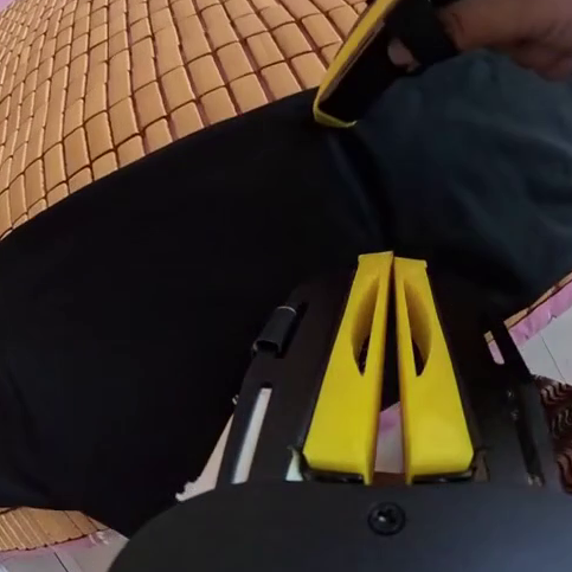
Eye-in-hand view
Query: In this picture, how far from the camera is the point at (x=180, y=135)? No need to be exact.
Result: 21 cm
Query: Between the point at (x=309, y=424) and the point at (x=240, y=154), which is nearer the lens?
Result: The point at (x=309, y=424)
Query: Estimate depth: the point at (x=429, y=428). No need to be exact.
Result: 6 cm
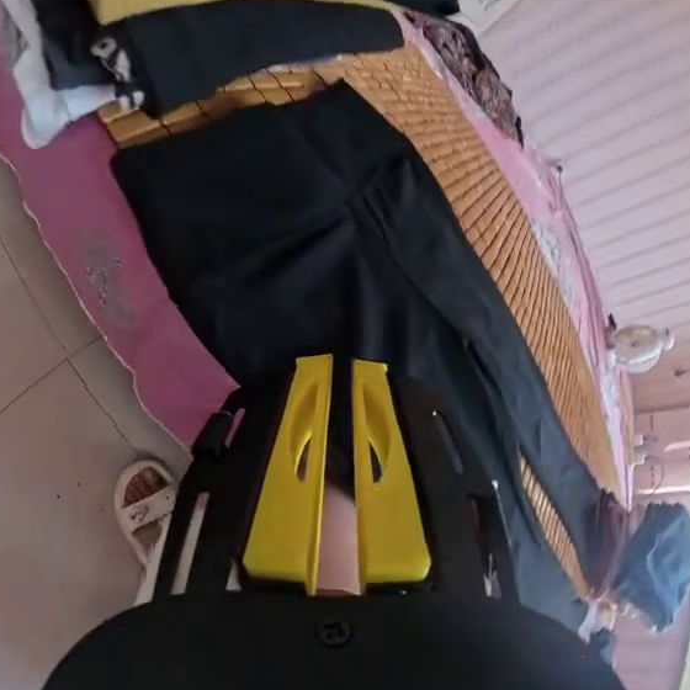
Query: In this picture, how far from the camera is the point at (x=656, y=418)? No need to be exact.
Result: 168 cm
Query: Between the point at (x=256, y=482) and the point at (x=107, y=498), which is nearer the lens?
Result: The point at (x=256, y=482)
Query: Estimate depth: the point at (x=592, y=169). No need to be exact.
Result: 136 cm
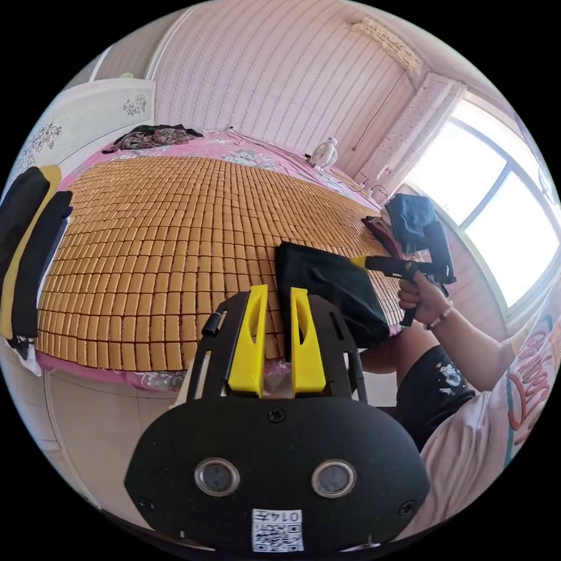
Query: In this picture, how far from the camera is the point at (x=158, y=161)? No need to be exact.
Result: 43 cm
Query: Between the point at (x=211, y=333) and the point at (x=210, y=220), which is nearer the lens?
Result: The point at (x=211, y=333)
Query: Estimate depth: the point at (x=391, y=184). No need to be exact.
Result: 137 cm
